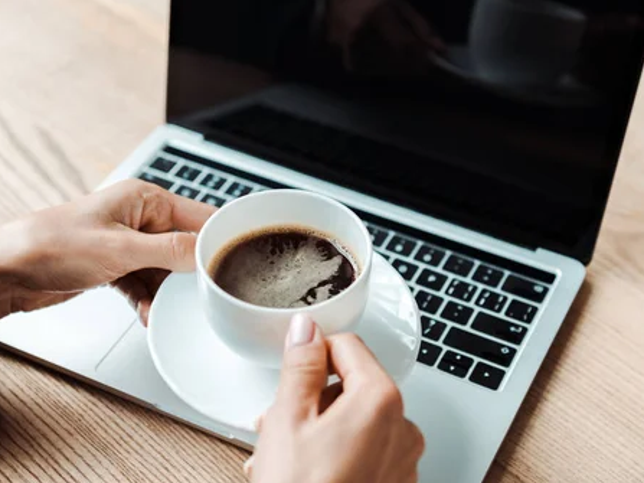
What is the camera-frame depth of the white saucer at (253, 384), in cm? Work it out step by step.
Edge pixels: (149, 355), (420, 327)
Physical size parallel to the image plane: about 19.7 cm
Size in pixels = sqrt((420 - 149)^2 + (355 - 327)^2) = 272 px
Focal length: about 910 px
Depth = focal length * physical size / size in pixels = 910 * 19.7 / 272 = 65.9 cm
